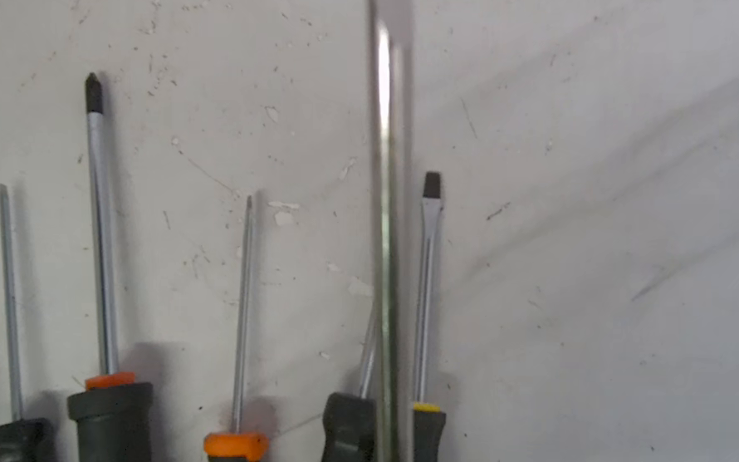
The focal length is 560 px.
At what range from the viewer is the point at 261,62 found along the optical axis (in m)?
0.212

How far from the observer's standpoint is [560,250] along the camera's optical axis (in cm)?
19.2

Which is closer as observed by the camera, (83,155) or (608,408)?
(608,408)

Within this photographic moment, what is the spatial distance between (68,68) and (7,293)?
0.261ft

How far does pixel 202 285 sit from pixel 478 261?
0.097 m

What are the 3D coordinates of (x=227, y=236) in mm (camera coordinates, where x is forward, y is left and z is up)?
(200, 50, -3)

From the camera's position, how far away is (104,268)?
197mm

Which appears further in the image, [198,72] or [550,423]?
[198,72]

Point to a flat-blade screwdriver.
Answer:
[390, 198]

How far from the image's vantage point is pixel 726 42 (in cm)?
20.2

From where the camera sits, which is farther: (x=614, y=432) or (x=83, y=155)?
(x=83, y=155)

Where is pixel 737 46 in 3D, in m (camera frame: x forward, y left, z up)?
(0.202, -0.134, 0.061)

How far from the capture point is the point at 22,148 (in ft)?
0.694

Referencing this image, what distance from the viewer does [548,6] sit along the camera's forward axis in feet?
0.686

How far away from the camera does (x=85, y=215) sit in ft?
0.673

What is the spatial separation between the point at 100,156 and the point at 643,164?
7.60 inches

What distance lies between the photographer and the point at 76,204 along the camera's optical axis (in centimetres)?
20.6

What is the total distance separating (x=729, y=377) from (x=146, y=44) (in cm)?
23.4
